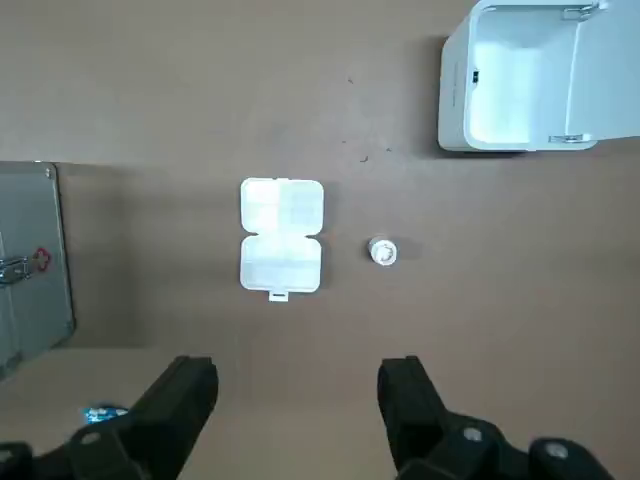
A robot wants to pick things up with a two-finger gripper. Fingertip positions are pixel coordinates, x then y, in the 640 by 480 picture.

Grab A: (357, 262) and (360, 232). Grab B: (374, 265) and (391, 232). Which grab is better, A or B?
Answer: B

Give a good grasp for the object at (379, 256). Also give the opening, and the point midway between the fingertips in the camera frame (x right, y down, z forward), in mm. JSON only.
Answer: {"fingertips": [[365, 259], [396, 237]], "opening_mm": 52, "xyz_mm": [80, 7, 532]}

